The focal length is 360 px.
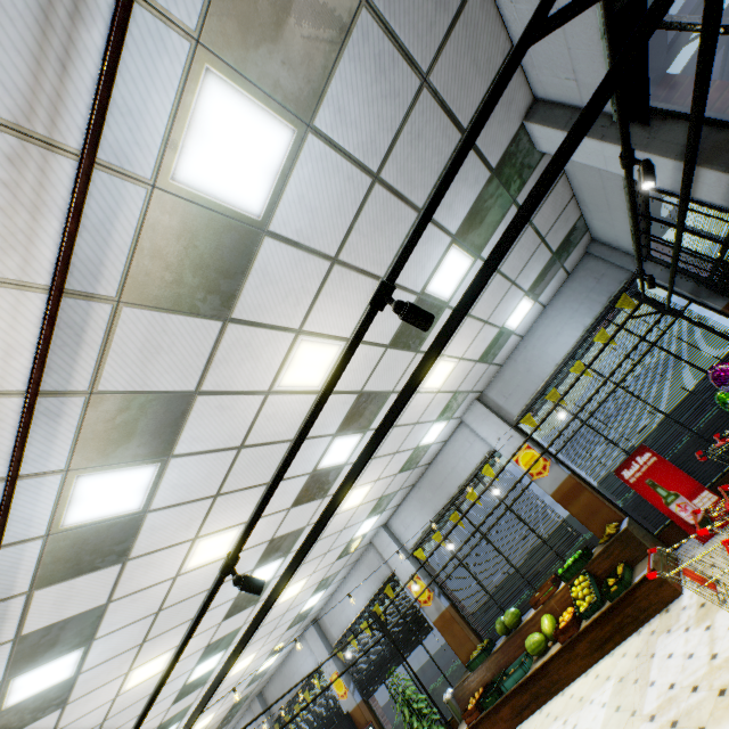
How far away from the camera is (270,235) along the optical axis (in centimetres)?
321

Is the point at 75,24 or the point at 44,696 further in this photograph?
the point at 44,696

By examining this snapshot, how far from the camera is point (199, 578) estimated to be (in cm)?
607

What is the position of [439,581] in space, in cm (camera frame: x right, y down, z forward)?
(219, 638, 1071)

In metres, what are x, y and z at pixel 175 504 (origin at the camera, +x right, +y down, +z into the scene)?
(-2.36, 1.74, 4.55)

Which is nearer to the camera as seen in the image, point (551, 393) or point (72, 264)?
point (72, 264)

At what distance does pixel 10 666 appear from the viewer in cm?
440

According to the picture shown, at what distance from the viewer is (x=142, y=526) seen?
4.41 m

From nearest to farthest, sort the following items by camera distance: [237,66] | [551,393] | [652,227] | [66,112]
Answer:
[66,112]
[237,66]
[652,227]
[551,393]

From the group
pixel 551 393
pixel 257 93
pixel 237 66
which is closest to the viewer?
pixel 237 66

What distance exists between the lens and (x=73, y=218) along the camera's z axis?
2.08 m

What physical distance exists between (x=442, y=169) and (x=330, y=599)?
1390cm

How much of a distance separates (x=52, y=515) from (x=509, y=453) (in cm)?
879

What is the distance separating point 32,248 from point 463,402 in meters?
8.67

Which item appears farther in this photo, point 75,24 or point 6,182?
point 6,182

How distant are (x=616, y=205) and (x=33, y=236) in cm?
735

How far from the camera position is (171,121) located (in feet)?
7.59

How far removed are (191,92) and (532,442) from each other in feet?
30.5

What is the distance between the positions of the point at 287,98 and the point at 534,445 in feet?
28.7

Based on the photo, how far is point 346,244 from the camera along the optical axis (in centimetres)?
383

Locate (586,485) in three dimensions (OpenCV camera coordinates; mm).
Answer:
(5024, 2751, 8266)

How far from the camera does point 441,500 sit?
1053 centimetres

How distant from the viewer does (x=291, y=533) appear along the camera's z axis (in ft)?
24.2
